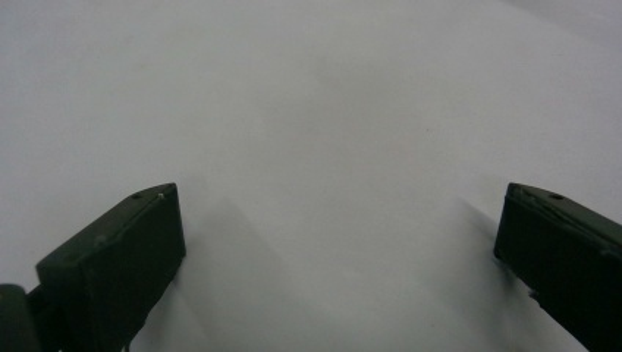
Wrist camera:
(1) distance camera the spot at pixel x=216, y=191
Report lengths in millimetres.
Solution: 105 millimetres
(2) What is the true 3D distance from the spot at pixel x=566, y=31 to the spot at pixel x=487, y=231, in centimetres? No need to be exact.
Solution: 10 centimetres
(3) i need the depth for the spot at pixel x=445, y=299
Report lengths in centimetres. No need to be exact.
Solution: 9 centimetres
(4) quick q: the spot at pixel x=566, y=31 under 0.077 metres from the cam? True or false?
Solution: false
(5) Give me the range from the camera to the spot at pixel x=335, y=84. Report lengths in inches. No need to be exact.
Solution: 5 inches
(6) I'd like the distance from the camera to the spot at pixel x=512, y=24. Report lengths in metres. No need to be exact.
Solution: 0.14 metres
